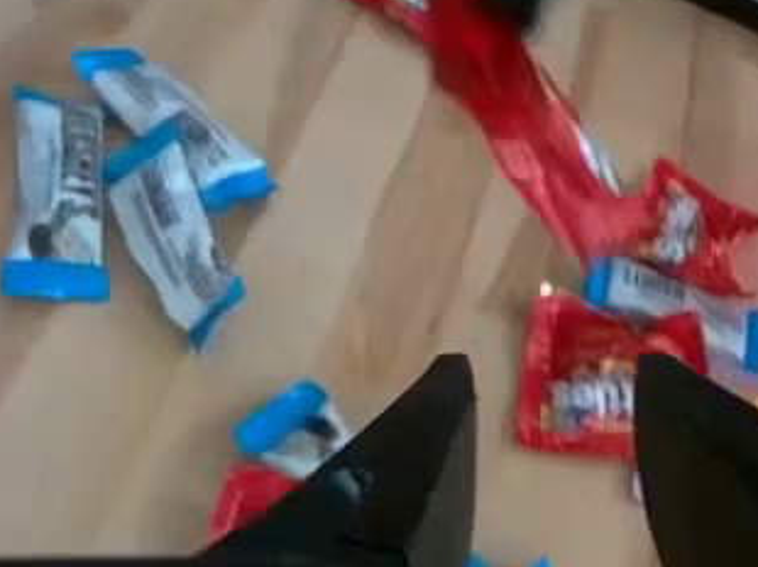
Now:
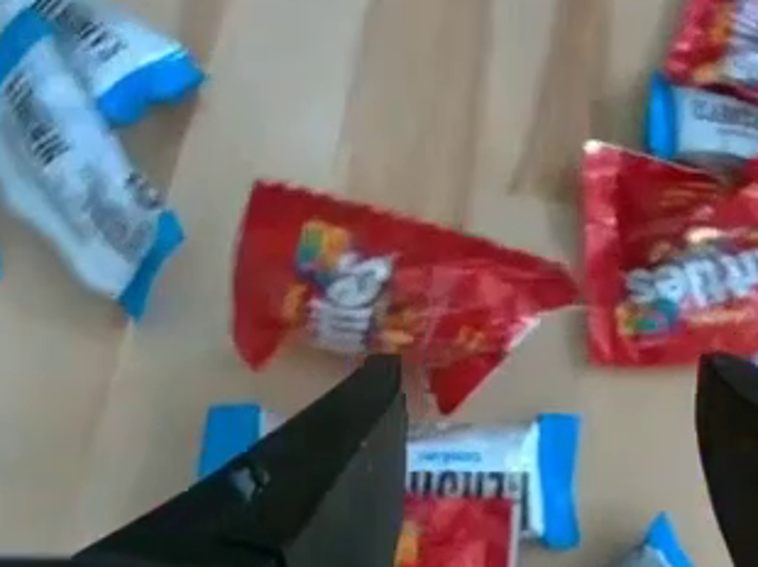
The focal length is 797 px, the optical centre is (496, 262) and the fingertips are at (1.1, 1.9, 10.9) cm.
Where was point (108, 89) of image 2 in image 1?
[210, 184]
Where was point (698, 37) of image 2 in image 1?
[639, 222]
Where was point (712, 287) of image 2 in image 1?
[612, 404]
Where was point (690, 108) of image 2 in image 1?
[621, 273]
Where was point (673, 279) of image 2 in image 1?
[585, 393]
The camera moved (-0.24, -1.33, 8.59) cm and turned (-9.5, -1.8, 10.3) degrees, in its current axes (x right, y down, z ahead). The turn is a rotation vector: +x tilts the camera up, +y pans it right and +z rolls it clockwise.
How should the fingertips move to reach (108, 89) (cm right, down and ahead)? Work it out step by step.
Same point in image 1: (210, 184)
Lens distortion: small
With the camera's turn undone = (210, 184) rotated by (9.5, 1.8, -10.3) degrees = (210, 101)
Parallax in x = 210 − 108 = 102 px
Pixels from centre = 210 − 496 = -286 px
Depth = (focal length × move right − pixels from centre × move ahead) / parallax = (797 × (-0.24) − (-286) × 8.59) / 102 = (-191.28 − (-2456.74)) / 102 = 2265.46 / 102 = 22.2 cm
Right of the camera = (x − centre x) × depth / focal length = (108 − 496) × 22.2 / 797 = -10.8 cm
Down from the camera = (y − centre y) × depth / focal length = (89 − 262) × 22.2 / 797 = -4.8 cm
From the fingertips = (right, down, depth) − fingertips = (-10.8, -4.8, 22.2) − (1.1, 1.9, 10.9) = (-11.9, -6.7, 11.3) cm
Between the fingers? no
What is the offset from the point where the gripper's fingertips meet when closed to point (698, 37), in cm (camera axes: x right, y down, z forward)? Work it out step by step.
Same point in image 1: (639, 222)
Lens distortion: small
With the camera's turn undone = (639, 222) rotated by (9.5, 1.8, -10.3) degrees = (647, 59)
Parallax in x = 647 − 698 = -51 px
Pixels from centre = 647 − 496 = 151 px
Depth = (focal length × move right − pixels from centre × move ahead) / parallax = (797 × (-0.24) − 151 × 8.59) / (-51) = (-191.28 − 1297.09) / (-51) = -1488.37 / (-51) = 29.2 cm
Right of the camera = (x − centre x) × depth / focal length = (698 − 496) × 29.2 / 797 = 7.4 cm
Down from the camera = (y − centre y) × depth / focal length = (37 − 262) × 29.2 / 797 = -8.2 cm
From the fingertips = (right, down, depth) − fingertips = (7.4, -8.2, 29.2) − (1.1, 1.9, 10.9) = (6.3, -10.1, 18.3) cm
Between the fingers? no
